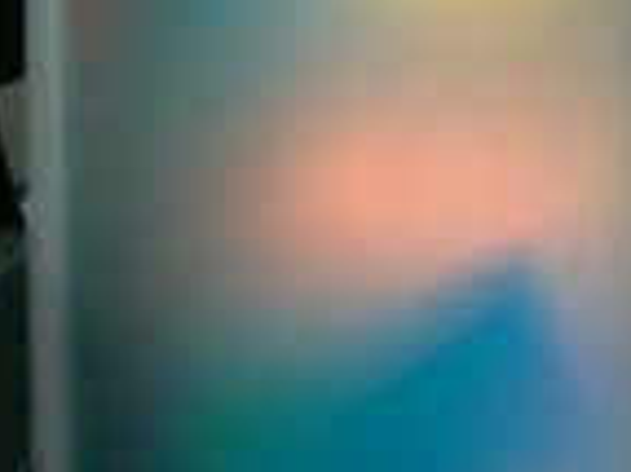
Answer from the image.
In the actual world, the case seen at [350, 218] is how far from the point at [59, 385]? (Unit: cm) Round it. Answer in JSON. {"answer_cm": 3}
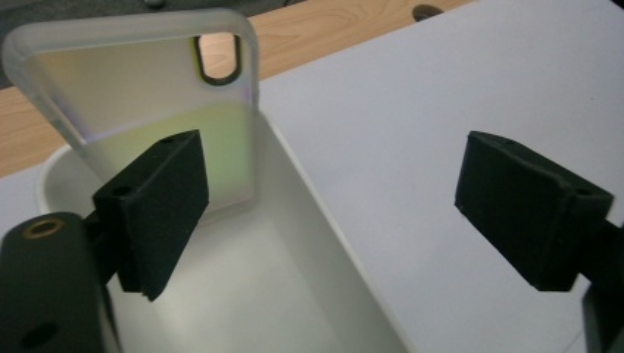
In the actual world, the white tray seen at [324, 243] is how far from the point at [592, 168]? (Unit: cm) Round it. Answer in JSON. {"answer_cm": 30}
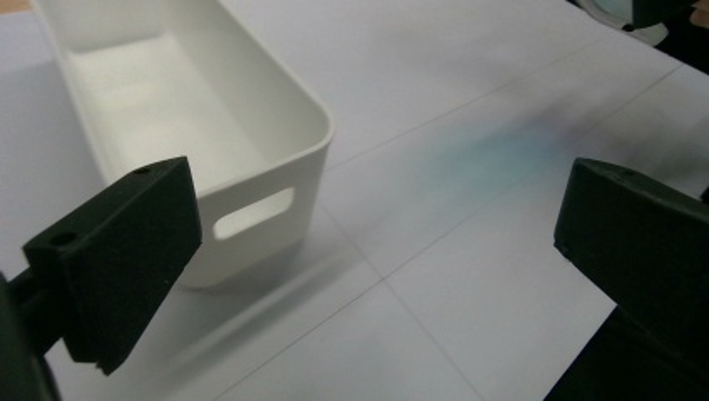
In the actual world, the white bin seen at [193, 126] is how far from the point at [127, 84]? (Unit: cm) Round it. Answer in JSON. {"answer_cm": 7}
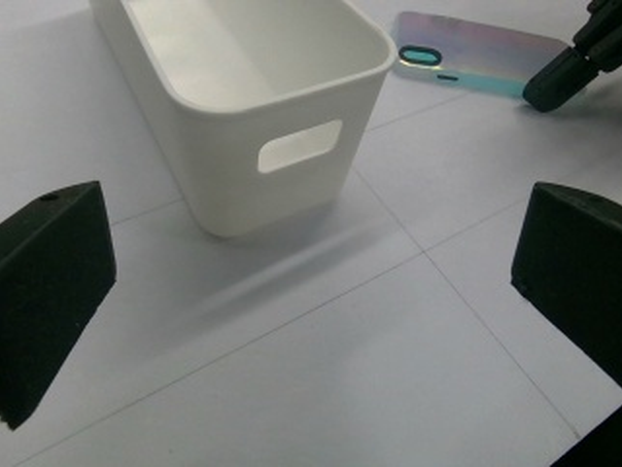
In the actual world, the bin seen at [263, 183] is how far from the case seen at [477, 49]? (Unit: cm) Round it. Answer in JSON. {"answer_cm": 26}
